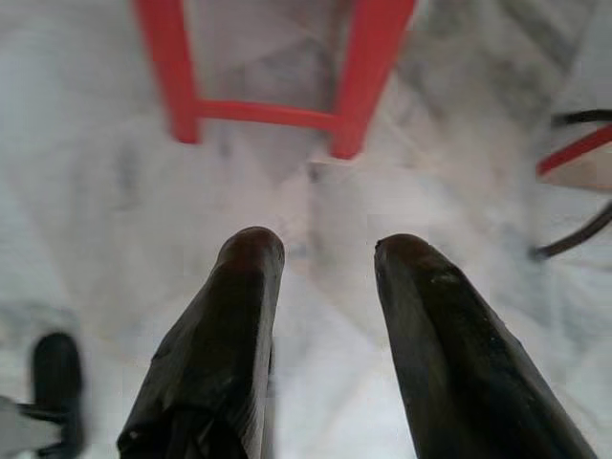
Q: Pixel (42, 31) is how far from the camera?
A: 804 millimetres.
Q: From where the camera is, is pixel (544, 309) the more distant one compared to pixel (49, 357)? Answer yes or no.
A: Yes.
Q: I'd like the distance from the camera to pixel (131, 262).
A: 629 millimetres.
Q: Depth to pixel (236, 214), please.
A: 659 millimetres.
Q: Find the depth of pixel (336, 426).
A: 629 millimetres.
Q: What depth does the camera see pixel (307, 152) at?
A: 689 millimetres.
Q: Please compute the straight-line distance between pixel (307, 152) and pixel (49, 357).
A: 526 millimetres.
